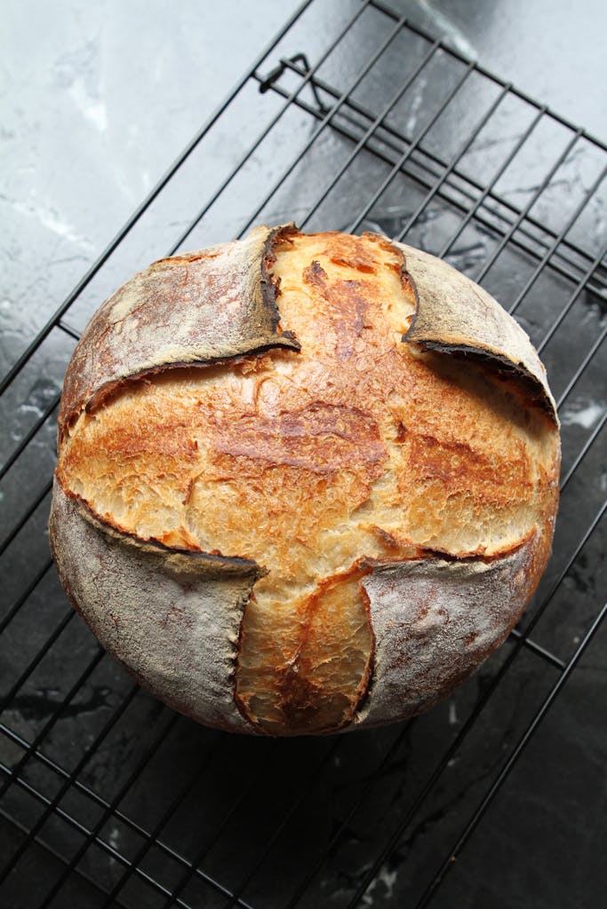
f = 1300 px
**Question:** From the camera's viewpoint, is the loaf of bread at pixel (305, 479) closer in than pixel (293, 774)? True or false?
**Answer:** true

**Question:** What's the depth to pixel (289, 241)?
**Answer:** 23.4 in

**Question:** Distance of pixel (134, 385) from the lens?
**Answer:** 21.9 in

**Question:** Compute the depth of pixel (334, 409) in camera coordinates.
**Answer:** 21.3 in

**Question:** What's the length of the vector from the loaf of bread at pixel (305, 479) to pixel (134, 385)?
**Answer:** 3.4 in

